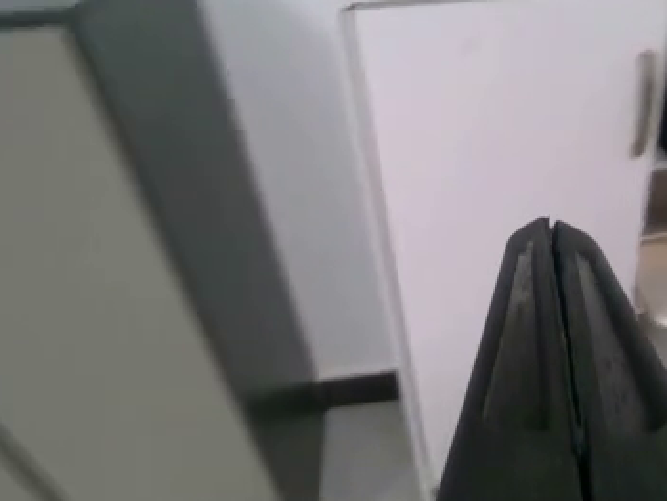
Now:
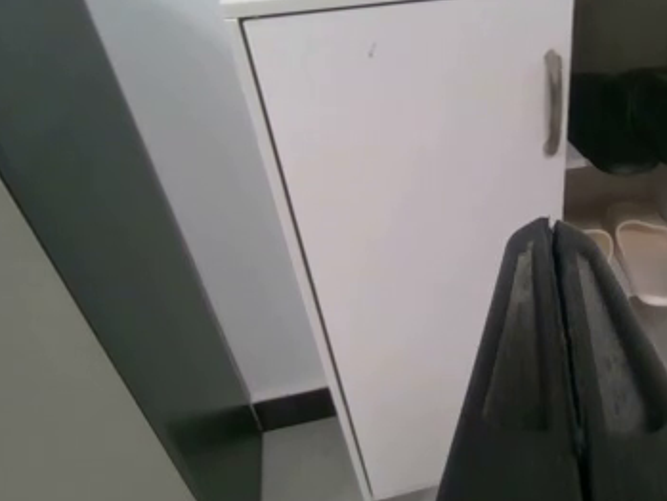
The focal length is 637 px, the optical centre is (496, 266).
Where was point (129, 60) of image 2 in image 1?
[232, 44]
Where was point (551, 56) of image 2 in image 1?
[646, 56]
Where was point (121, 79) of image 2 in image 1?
[223, 61]
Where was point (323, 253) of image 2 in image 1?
[405, 239]
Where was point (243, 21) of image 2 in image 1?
[353, 9]
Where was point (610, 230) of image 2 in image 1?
out of view
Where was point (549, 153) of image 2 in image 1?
[634, 154]
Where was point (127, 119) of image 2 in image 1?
[226, 100]
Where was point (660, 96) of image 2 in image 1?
out of view
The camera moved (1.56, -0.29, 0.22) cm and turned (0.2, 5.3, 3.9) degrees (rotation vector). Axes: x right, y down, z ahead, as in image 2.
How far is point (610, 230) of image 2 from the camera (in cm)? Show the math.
Same point in image 1: out of view, so can't triangulate
Depth ≈ 81.4 cm
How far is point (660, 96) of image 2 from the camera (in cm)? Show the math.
Same point in image 1: out of view, so can't triangulate
Depth ≈ 66.5 cm
